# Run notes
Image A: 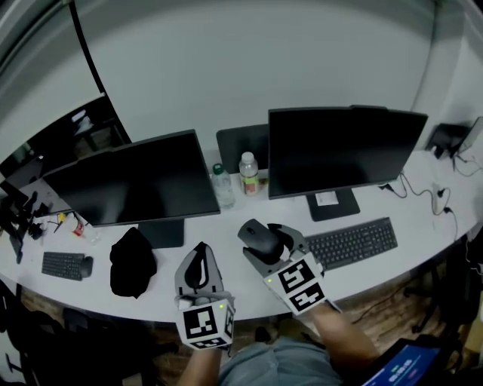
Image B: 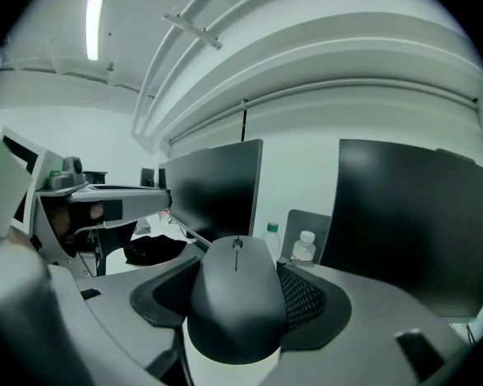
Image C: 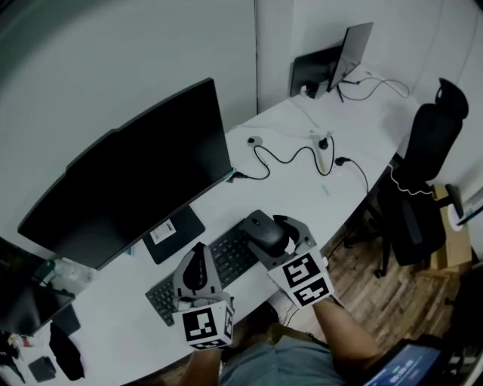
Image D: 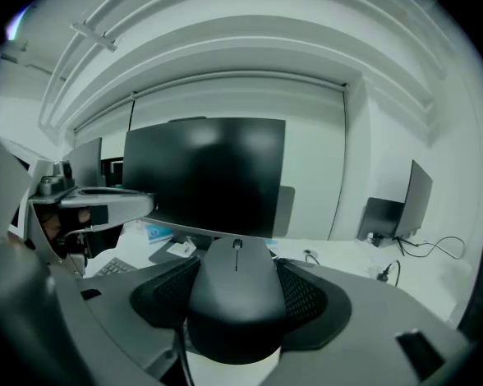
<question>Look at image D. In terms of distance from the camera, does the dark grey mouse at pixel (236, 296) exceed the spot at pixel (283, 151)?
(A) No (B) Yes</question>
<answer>A</answer>
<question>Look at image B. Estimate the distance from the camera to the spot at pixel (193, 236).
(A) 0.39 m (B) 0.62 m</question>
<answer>B</answer>
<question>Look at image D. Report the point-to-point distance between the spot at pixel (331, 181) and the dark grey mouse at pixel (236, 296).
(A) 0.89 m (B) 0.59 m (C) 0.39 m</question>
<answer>A</answer>
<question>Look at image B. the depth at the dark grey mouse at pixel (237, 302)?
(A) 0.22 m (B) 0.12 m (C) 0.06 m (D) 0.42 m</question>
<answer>C</answer>
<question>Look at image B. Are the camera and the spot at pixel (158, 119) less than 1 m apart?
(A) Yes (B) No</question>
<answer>B</answer>
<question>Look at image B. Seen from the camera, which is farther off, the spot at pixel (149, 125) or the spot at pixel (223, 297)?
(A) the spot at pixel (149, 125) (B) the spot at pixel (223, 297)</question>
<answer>A</answer>
